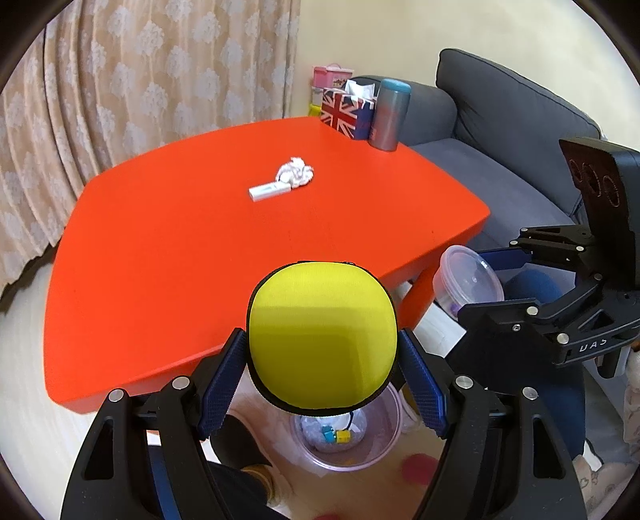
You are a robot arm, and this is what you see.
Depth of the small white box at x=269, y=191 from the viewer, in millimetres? The depth is 316 mm.
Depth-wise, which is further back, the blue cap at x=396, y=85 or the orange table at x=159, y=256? The blue cap is more distant.
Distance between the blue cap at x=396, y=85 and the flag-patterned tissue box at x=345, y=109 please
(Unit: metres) Looks like 0.138 m.
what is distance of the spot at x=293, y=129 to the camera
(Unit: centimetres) Close to 50.7 cm.
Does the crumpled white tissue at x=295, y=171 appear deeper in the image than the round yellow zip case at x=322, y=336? yes
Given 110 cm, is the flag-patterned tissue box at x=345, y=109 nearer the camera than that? yes
